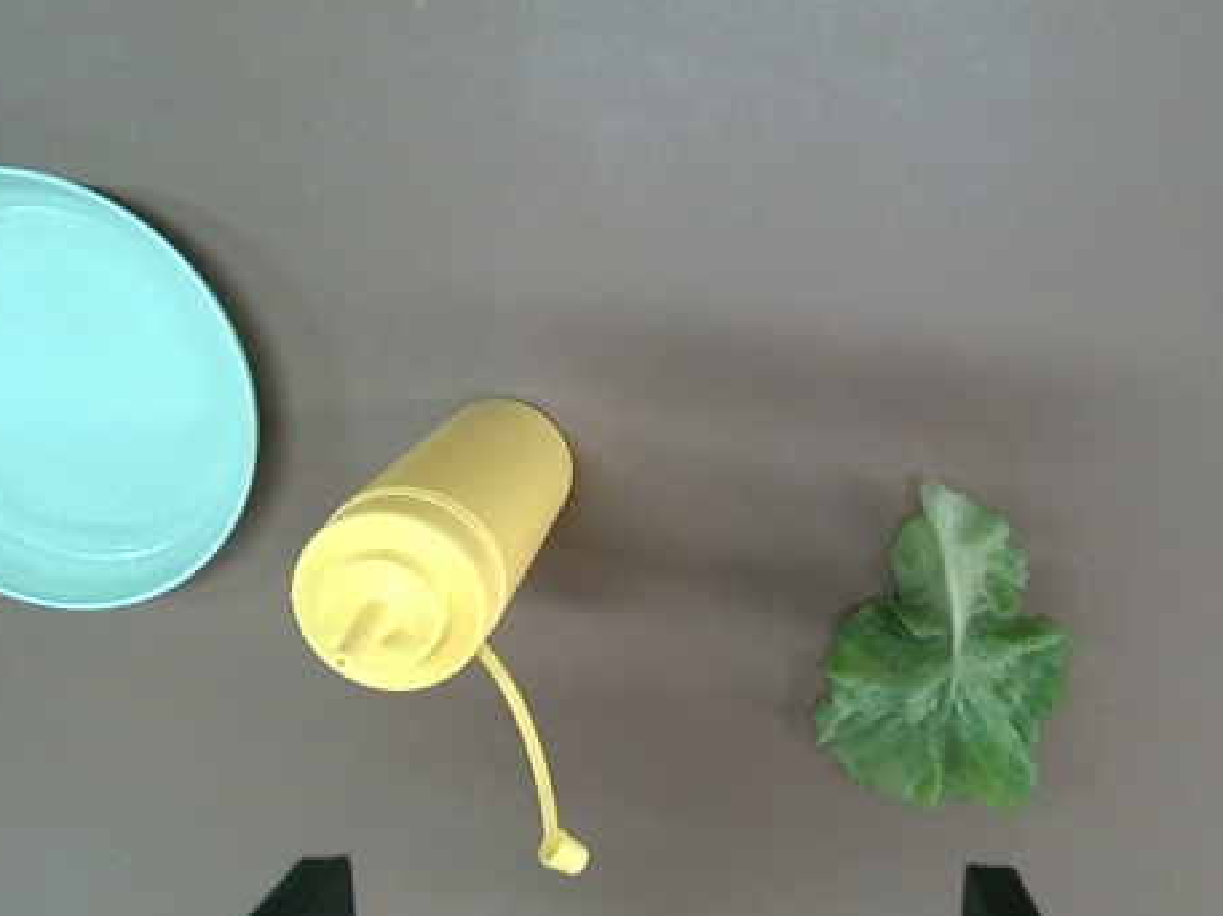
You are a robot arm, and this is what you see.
- Robot gripper fingers open to 50 millimeters: is the leaf narrow enough to fit between them?
- Nope.
- Seen from the camera, does the yellow squeeze bottle have to move closer or farther to get over to the leaf?
- Farther.
- what's the camera-frame offset from the leaf at (940, 678) to the mint-green plate at (62, 370) (left/right, up/down, forward/back)?
- Left 404 millimeters, up 142 millimeters, back 12 millimeters.
